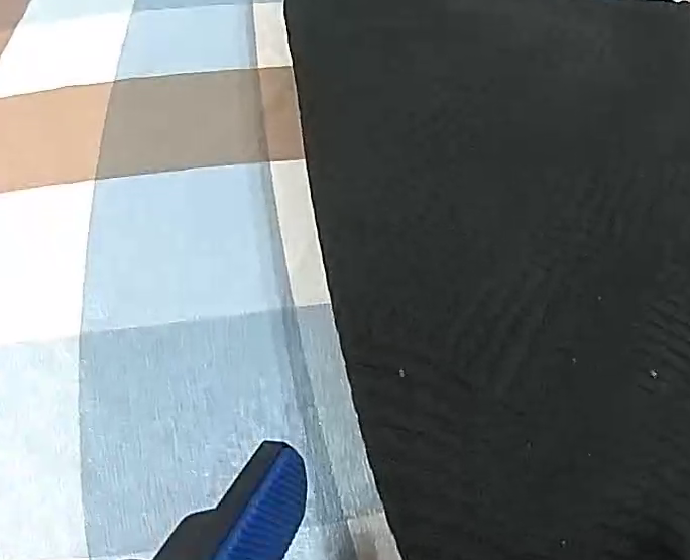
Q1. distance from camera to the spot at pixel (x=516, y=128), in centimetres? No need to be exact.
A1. approx. 22cm

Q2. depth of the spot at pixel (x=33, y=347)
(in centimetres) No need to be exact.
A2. approx. 16cm

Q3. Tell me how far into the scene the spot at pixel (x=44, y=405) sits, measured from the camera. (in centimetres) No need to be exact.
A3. approx. 15cm

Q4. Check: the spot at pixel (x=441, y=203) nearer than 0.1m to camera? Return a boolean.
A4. false

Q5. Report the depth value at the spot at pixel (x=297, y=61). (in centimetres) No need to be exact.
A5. approx. 24cm

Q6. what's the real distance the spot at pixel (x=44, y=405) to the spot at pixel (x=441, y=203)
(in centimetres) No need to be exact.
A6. approx. 13cm

